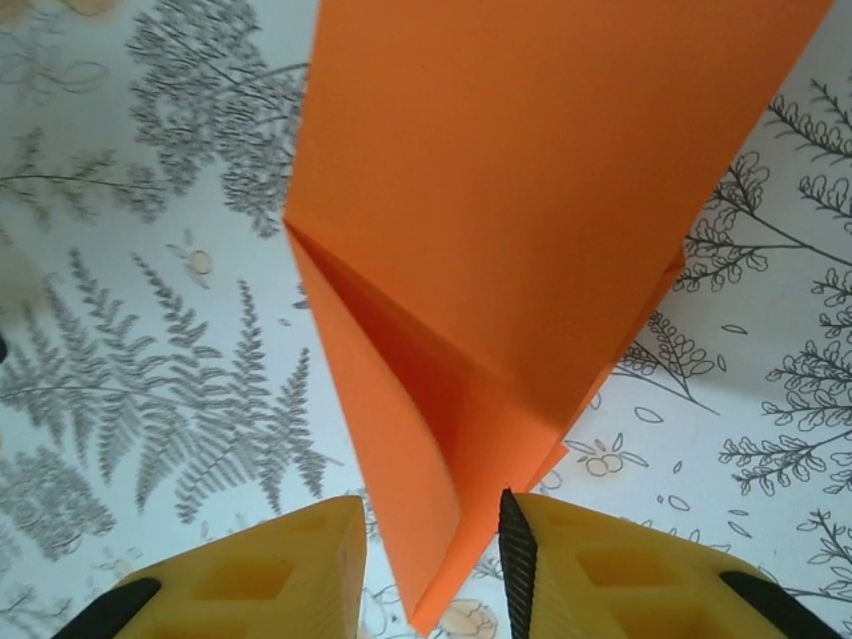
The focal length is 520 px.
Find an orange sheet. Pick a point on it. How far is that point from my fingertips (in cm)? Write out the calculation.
Where the fingertips would meet: at (436, 517), depth ≈ 9.3 cm
Orange sheet: at (510, 160), depth ≈ 11.5 cm
Ahead = object depth - fingertip depth = 11.5 - 9.3 = 2.2 cm
Right of the fingertips ≈ 1.7 cm
Down from the fingertips ≈ -7.1 cm
Distance = √(ahead² + right² + down²) = √(2.2² + 1.7² + (-7.1)²) = 7.6 cm
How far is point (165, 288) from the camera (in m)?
0.167
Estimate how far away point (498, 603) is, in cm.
15.1
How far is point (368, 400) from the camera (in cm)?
14.1
